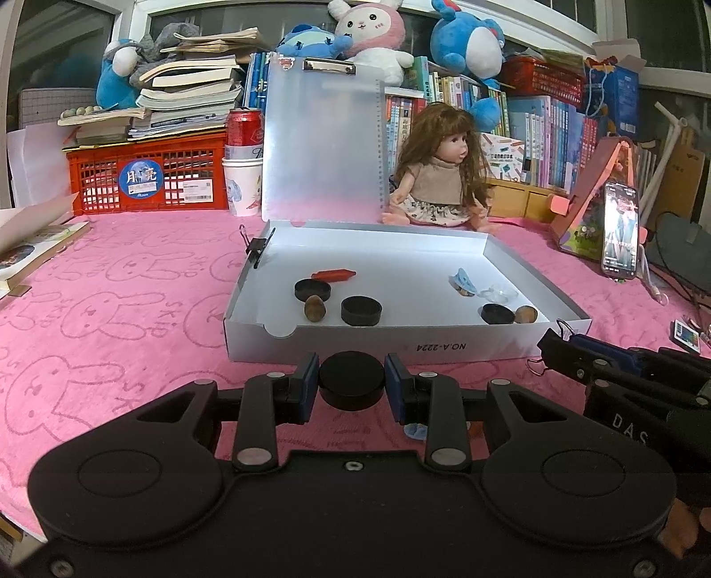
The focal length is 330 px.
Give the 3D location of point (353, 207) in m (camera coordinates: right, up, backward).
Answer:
(0.000, 0.125, -0.561)

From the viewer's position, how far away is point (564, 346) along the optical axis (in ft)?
0.542

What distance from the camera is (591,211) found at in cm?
48.9

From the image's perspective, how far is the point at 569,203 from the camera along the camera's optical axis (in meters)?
0.542

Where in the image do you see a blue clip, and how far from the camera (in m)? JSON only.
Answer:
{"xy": [462, 280], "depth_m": 0.337}

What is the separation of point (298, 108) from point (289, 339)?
46.9 centimetres

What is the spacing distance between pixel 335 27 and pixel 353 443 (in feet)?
2.814

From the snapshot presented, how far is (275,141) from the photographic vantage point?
0.518 metres

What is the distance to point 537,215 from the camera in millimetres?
674

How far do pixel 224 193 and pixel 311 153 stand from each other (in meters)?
0.175

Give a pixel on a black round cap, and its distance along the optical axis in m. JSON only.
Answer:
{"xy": [352, 386], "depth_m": 0.138}

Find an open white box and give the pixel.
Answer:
(400,347)

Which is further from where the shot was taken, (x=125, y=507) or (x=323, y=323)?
(x=323, y=323)

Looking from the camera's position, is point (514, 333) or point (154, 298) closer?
point (514, 333)

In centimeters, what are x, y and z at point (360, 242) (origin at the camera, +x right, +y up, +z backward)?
(0.8, 4.7, -41.8)

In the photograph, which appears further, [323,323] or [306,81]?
[306,81]

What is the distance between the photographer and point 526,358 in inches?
9.55

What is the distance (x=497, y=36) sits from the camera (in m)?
0.628

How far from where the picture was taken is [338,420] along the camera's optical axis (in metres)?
0.181

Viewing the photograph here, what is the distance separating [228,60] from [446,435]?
622 millimetres
